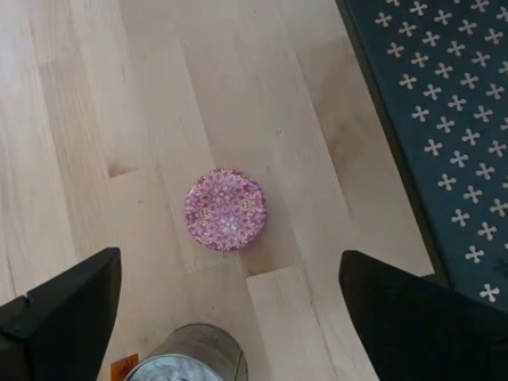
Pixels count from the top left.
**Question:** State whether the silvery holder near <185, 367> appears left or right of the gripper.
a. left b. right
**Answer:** a.

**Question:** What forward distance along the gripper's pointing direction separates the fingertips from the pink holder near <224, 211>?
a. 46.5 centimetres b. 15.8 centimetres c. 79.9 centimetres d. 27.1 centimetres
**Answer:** b.

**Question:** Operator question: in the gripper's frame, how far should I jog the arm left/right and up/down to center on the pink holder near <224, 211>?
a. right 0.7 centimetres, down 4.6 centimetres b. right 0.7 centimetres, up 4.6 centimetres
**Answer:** a.

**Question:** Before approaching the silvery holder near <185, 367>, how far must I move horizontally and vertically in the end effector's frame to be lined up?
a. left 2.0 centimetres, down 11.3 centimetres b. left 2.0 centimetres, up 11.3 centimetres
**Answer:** a.

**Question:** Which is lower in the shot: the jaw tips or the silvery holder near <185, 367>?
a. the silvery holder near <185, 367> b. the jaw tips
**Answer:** a.

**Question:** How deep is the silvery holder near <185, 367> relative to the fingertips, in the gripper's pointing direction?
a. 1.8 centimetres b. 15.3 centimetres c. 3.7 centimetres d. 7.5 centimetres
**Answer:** d.

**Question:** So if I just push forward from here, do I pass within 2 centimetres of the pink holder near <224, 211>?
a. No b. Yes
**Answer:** a.

